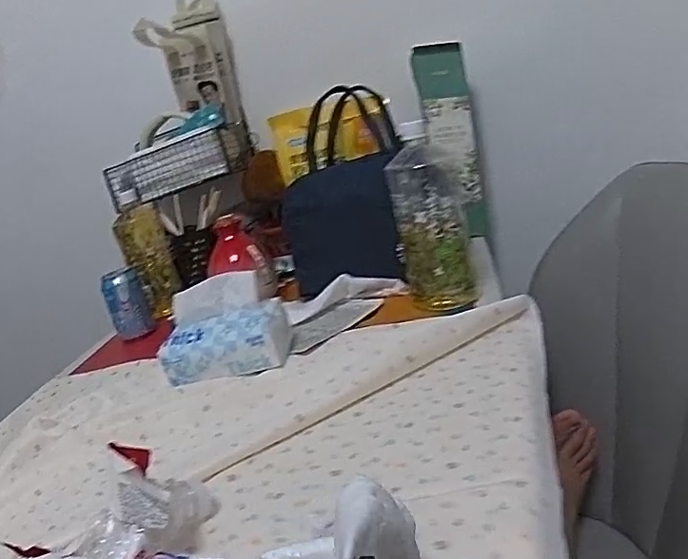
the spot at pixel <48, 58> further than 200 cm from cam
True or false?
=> false
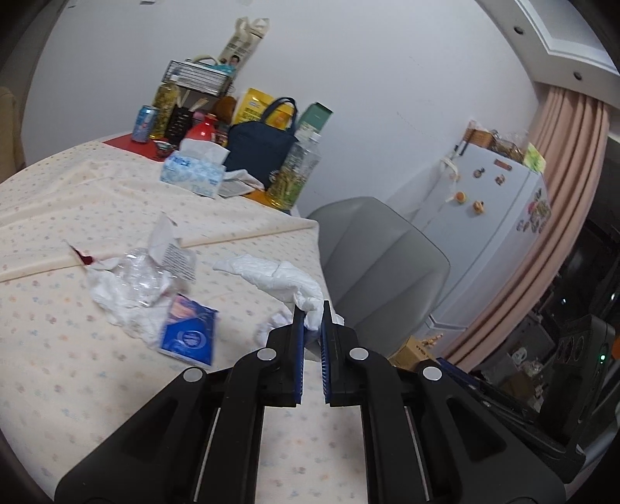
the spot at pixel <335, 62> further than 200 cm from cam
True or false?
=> false
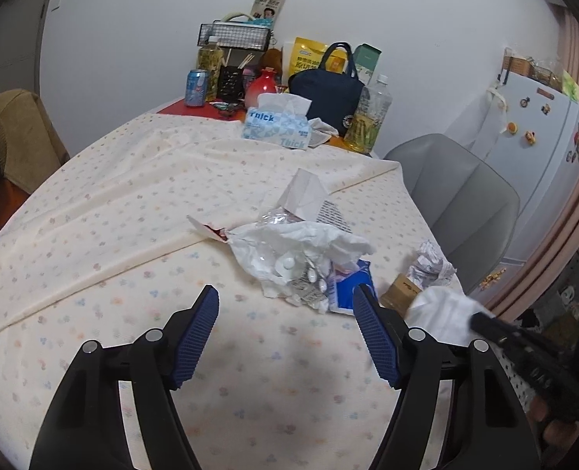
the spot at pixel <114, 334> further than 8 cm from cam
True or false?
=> true
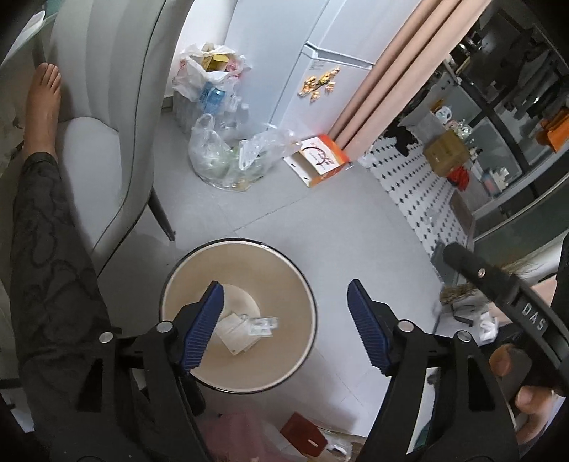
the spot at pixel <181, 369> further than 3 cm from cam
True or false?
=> true
